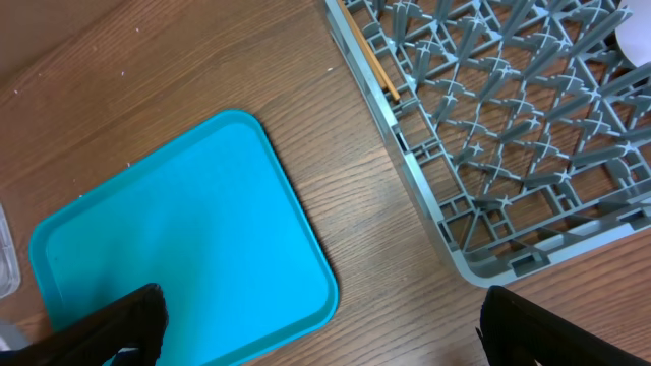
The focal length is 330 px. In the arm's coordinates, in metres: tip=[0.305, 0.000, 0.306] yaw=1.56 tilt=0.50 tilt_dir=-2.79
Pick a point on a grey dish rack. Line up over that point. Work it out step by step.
Grey dish rack: at (573, 140)
Spot straight below the gripper: (372, 220)
Error right in the image ~ 0.219 m
Error up in the image ~ 0.092 m
Image right, in the arm's axes = (cos(yaw), sin(yaw)) = (cos(1.56), sin(1.56)) = (0.011, 1.000)
Image up, in the arm's axes = (-sin(yaw), cos(yaw)) = (-1.000, 0.011)
Move = error right * image right + error up * image up = 0.219 * (0.011, 1.000) + 0.092 * (-1.000, 0.011) = (-0.090, 0.220) m
Goal = tip + move = (0.305, 0.000) + (-0.090, 0.220) = (0.215, 0.220) m
Distance to move = sqrt((-0.090)**2 + 0.220**2) = 0.238 m
Lined up before the move (within 0.02 m)? 0.238 >= 0.02, so no
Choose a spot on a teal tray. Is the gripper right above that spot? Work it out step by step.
Teal tray: at (193, 225)
Spot straight below the gripper: (372, 220)
Error right in the image ~ -0.243 m
Error up in the image ~ -0.013 m
Image right, in the arm's axes = (cos(yaw), sin(yaw)) = (cos(1.56), sin(1.56)) = (0.011, 1.000)
Image up, in the arm's axes = (-sin(yaw), cos(yaw)) = (-1.000, 0.011)
Move = error right * image right + error up * image up = -0.243 * (0.011, 1.000) + (-0.013) * (-1.000, 0.011) = (0.010, -0.243) m
Goal = tip + move = (0.305, 0.000) + (0.010, -0.243) = (0.315, -0.243) m
Distance to move = sqrt(0.010**2 + (-0.243)**2) = 0.243 m
Lined up (within 0.02 m)? 0.243 >= 0.02, so no
